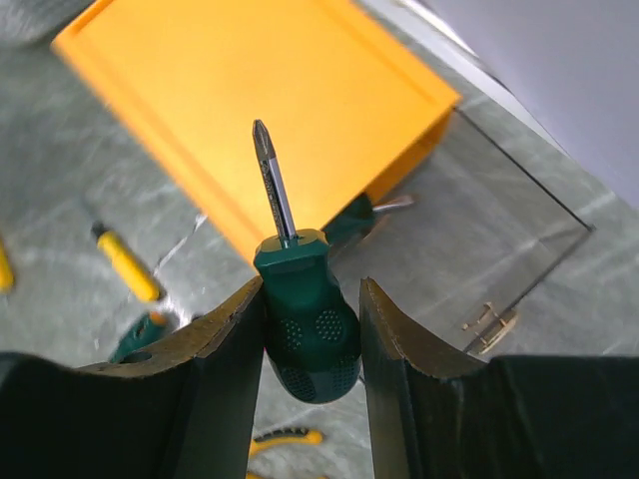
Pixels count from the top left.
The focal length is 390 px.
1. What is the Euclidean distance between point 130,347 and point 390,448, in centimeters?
Approximately 35.1 cm.
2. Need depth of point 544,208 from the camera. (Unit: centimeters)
Approximately 36.6 cm.
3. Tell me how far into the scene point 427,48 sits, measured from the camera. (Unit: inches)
Approximately 15.9 in.
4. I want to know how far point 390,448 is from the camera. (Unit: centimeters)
Approximately 7.1 cm.
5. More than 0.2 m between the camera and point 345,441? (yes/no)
Yes.
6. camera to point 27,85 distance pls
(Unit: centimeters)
Approximately 44.1 cm.
